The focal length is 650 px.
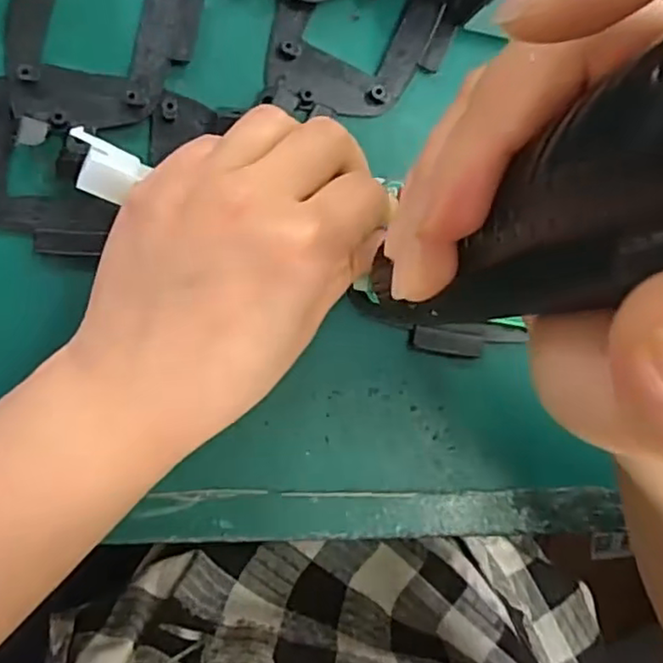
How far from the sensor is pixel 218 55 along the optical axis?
250 mm

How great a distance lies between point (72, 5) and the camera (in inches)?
9.31

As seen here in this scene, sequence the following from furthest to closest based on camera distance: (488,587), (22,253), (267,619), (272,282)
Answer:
(488,587) → (267,619) → (22,253) → (272,282)

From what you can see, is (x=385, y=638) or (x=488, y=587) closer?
(x=385, y=638)

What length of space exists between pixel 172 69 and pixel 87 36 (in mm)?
35

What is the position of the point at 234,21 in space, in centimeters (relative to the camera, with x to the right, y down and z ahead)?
(-4.0, -12.6, 25.1)

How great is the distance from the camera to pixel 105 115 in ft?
0.783

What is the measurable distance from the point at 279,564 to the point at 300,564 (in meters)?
0.012

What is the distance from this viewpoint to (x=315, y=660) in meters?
0.309

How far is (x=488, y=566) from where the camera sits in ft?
1.382

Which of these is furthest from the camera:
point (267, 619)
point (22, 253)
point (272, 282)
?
point (267, 619)

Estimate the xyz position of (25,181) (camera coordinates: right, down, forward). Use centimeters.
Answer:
(-11.8, -5.8, 23.5)

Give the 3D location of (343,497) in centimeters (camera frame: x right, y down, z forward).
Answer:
(0.3, 6.5, 27.1)

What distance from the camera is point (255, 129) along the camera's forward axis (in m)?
0.210

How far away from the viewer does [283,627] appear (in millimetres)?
328

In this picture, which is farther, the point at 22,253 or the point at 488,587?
the point at 488,587

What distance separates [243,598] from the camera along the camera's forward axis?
343mm

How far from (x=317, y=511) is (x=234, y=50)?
188mm

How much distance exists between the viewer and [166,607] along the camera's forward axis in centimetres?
31.7

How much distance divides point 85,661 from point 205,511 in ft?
0.291

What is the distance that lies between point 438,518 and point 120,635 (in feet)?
0.493

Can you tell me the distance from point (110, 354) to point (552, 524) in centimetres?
19.6
